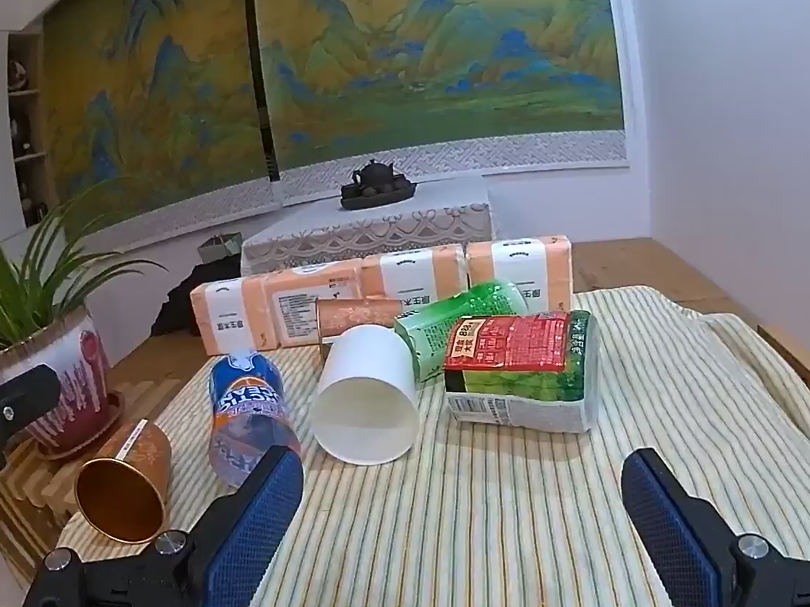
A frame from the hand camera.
If the arm picks up the brown cup at [123, 488] and sets it down on the white cup at [363, 415], is its sideways motion in the image leftward?
(A) no
(B) yes
(A)

From the camera's view, which side of the brown cup at [123, 488] faces away from the white cup at [363, 415], left or right, so a sideways reach there won't hit the white cup at [363, 415]?
(A) left
(B) right
(A)

